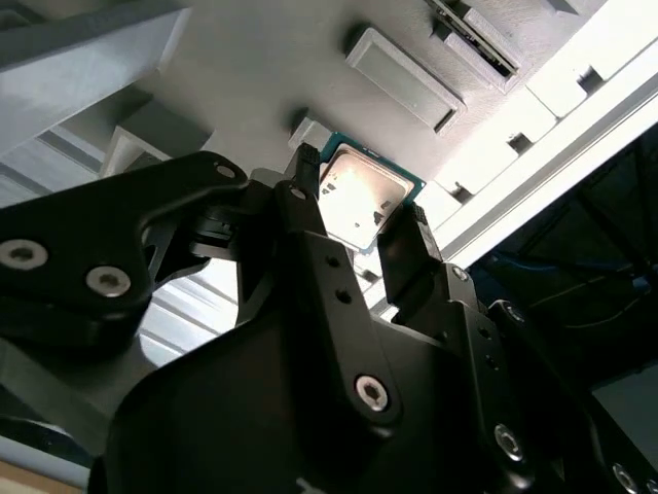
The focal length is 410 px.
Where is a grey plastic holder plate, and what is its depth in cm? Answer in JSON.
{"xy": [375, 57], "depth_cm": 17.6}
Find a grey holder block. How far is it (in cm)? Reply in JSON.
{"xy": [60, 66], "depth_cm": 11.0}
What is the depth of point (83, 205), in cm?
7.6
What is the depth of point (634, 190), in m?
1.070
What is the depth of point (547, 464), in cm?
7.6
